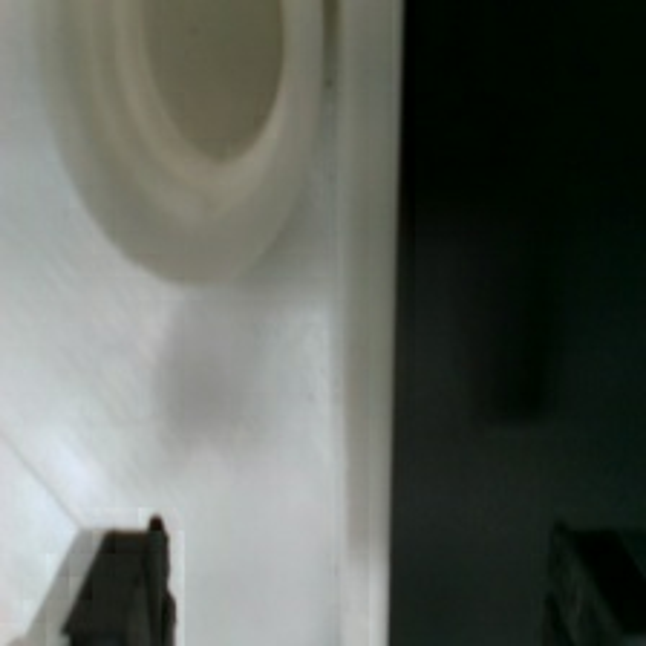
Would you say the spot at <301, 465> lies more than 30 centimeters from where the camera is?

no

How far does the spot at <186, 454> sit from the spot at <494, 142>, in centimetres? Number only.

8.5

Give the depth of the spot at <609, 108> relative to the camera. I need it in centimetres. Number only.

9.8

